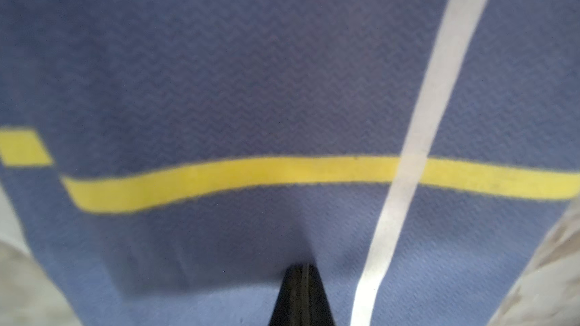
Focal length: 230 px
Which way is the blue pillowcase at (262,79) from the fingertips, left or right, and how far, in centimeters? No need to be exact.
Left: 1 centimetre.
by how far is the blue pillowcase at (262,79) above or below the gripper axis in the wrist cam image
[A] down: 8 centimetres
[B] up: 8 centimetres
B
